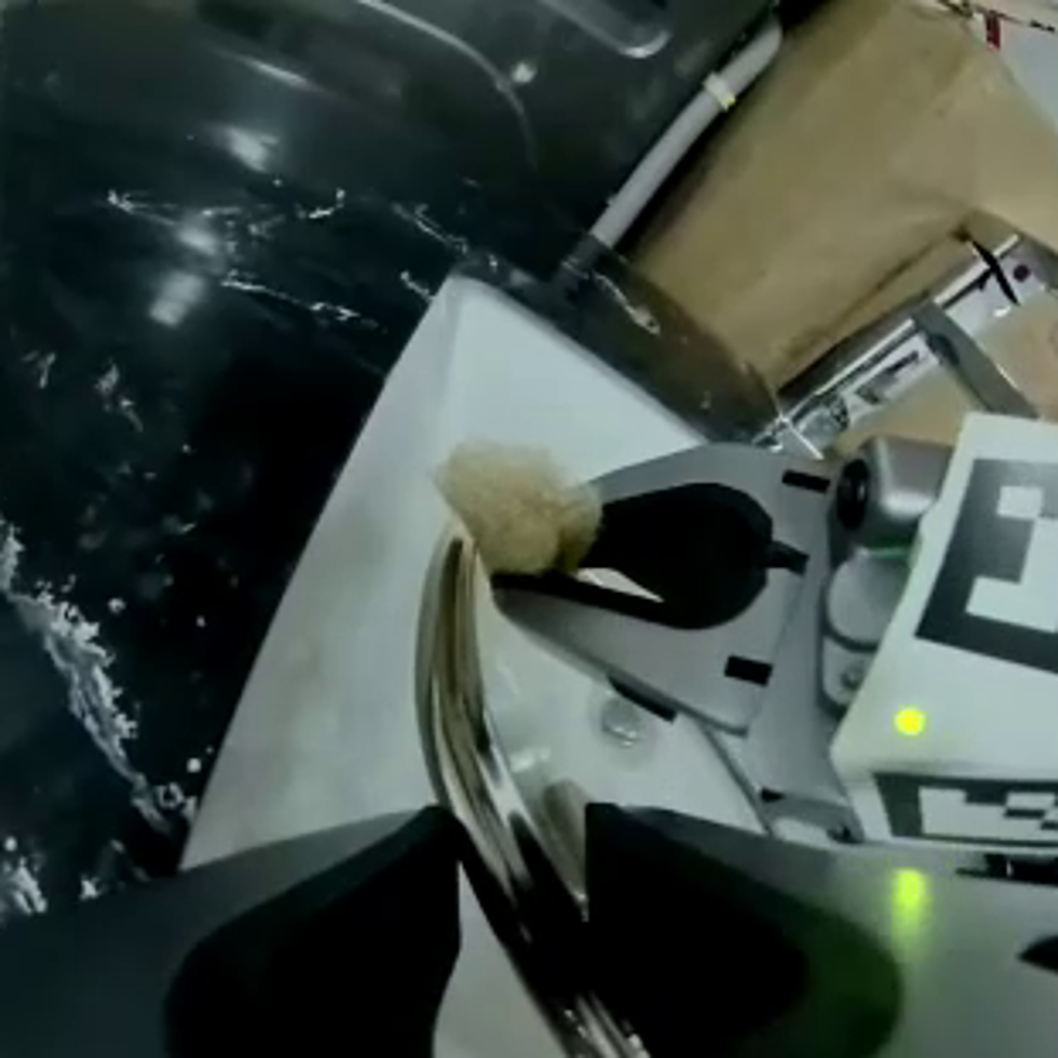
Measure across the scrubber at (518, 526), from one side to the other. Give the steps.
True span ~ 4.0 cm
Edges: (518, 447), (518, 573)
Apparent span = 573 - 447 = 126 px
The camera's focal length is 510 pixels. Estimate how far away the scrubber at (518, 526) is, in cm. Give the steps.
Depth = focal length * true span / apparent span = 510 * 4.0 / 126 = 16.2 cm
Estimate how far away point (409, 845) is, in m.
0.08
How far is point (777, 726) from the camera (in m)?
0.11
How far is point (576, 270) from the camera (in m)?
0.23
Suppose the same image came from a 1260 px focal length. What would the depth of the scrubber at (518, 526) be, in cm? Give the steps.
Depth = focal length * true span / apparent span = 1260 * 4.0 / 126 = 40.0 cm
